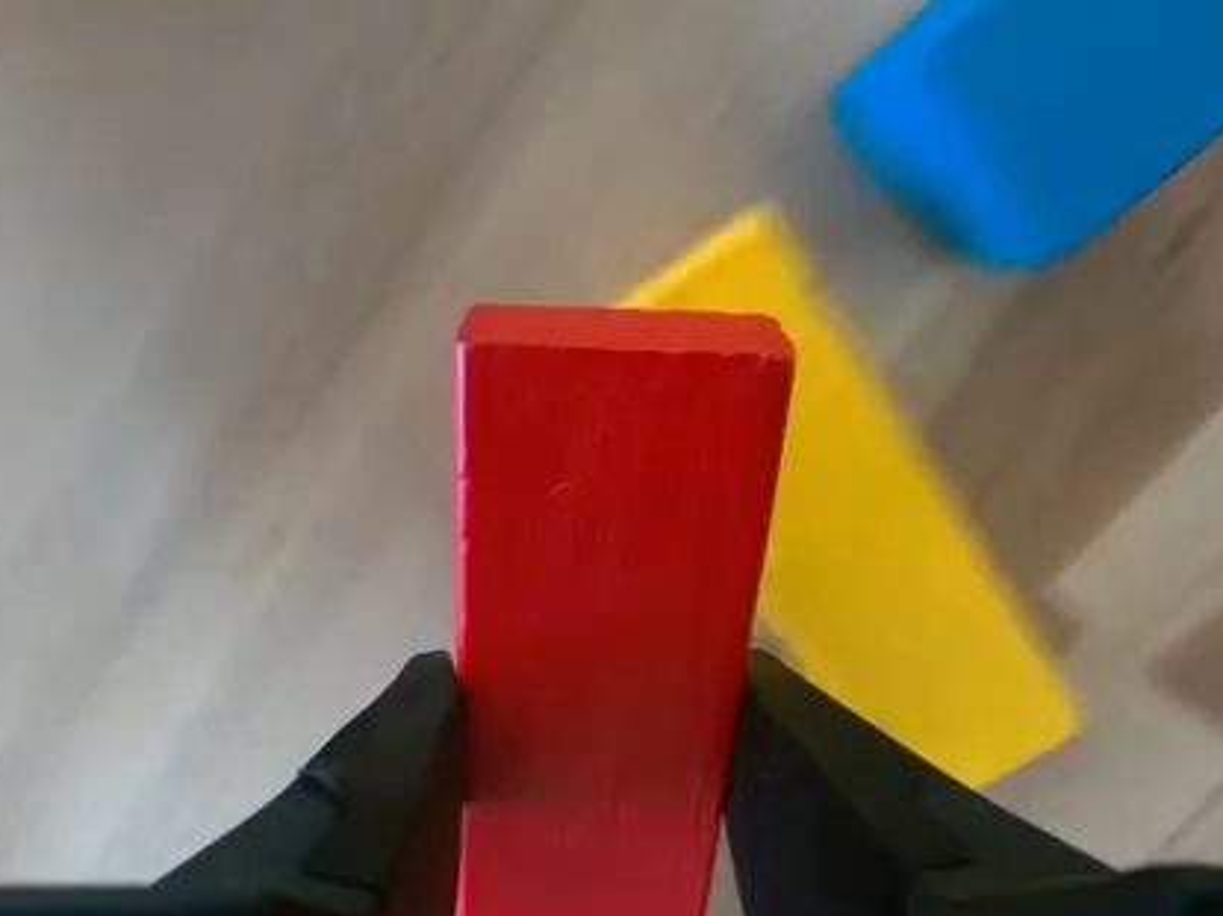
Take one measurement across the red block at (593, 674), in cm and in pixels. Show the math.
Physical span: about 2.8 cm
Edge pixels: (459, 669), (744, 681)
Apparent span = sqrt((744 - 459)^2 + (681 - 669)^2) = 285 px
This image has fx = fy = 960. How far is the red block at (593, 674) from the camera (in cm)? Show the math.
Distance = focal length * physical span / apparent span = 960 * 2.8 / 285 = 9.4 cm
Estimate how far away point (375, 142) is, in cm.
13.6
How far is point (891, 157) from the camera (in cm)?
11.4
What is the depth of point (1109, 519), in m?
0.151
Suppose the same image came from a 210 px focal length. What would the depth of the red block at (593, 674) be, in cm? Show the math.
Distance = focal length * physical span / apparent span = 210 * 2.8 / 285 = 2.1 cm
